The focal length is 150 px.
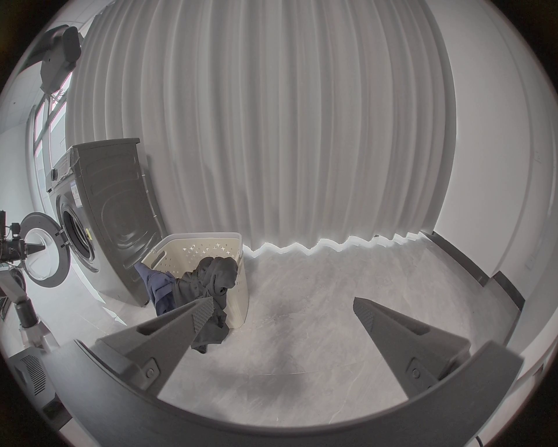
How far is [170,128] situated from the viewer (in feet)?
2.179

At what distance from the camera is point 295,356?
1.508ft

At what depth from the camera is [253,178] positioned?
0.838 meters

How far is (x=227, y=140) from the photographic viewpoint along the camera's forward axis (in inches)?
30.60

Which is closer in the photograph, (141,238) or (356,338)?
(356,338)

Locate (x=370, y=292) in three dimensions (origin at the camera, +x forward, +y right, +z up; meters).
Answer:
(0.700, 0.496, -0.374)

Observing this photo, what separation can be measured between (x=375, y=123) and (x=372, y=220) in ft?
2.139

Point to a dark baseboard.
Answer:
[471, 264]

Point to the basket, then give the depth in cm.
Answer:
[200, 251], 65.5 cm

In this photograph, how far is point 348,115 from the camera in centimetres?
71.0

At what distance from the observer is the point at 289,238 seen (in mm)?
1052

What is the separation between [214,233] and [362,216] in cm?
95.5

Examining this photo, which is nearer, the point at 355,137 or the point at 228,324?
the point at 228,324

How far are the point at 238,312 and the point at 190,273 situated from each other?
9.85 inches

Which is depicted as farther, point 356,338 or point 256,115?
point 256,115

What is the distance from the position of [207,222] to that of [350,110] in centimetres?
116.6

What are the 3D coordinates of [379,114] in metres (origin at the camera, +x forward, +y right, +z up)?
(0.697, 0.615, 0.667)

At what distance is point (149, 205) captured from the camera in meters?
0.717

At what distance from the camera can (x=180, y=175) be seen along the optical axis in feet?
2.616
